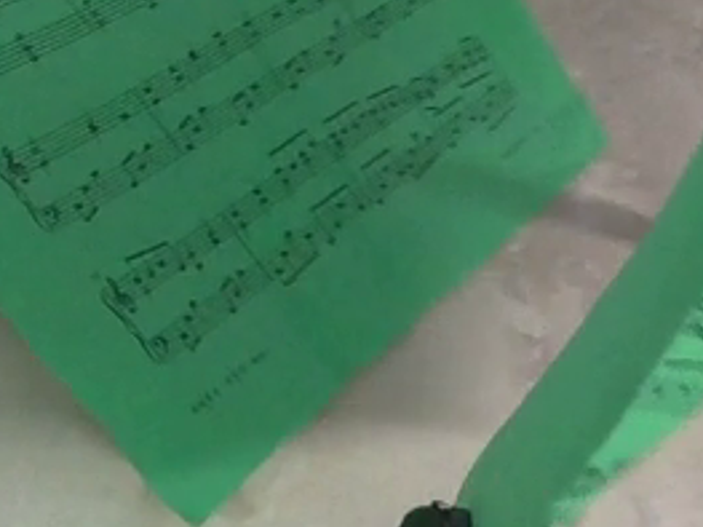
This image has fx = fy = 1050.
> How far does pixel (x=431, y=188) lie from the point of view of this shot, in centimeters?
approx. 33 cm
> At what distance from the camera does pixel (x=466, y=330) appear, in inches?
approx. 13 in
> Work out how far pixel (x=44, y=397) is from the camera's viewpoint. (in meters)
approx. 0.27 m
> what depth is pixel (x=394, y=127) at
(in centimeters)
approx. 33 cm
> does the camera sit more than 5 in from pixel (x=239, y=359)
yes
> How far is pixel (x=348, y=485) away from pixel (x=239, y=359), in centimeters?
approx. 5 cm
